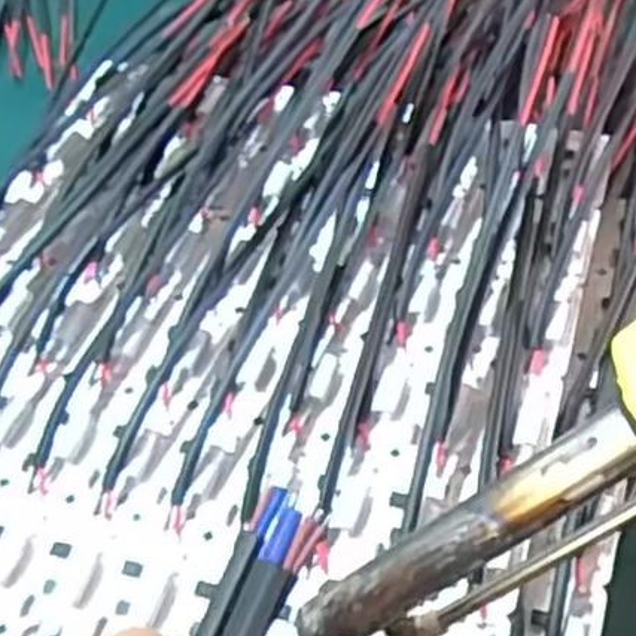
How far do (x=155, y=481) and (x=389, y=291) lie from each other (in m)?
0.086

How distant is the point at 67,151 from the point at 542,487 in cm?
22.9

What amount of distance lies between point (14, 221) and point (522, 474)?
0.686ft

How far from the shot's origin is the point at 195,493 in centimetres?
25.7

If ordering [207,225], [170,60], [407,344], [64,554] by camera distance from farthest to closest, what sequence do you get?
[170,60]
[207,225]
[407,344]
[64,554]

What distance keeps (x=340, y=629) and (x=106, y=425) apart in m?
0.102

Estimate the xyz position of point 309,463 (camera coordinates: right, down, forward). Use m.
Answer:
(-0.002, 0.038, 0.262)

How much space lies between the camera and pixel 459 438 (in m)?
0.261

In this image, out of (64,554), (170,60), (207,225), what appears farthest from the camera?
(170,60)

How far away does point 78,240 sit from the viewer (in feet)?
1.042

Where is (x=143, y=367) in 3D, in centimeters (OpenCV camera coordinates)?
(-4.9, 1.4, 28.7)

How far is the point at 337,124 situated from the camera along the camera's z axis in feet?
1.133

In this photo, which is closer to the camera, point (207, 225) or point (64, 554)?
point (64, 554)

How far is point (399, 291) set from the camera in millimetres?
295

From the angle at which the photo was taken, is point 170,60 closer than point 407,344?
No

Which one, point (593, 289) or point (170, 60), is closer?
point (593, 289)

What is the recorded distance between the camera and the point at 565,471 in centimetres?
17.9

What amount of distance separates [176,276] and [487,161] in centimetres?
11.0

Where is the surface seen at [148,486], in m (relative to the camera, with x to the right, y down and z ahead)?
(-0.044, 0.043, 0.263)

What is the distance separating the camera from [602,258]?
0.313 meters

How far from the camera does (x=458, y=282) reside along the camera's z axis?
29.6 cm

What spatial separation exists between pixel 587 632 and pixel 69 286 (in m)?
0.179

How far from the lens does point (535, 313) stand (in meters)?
0.279
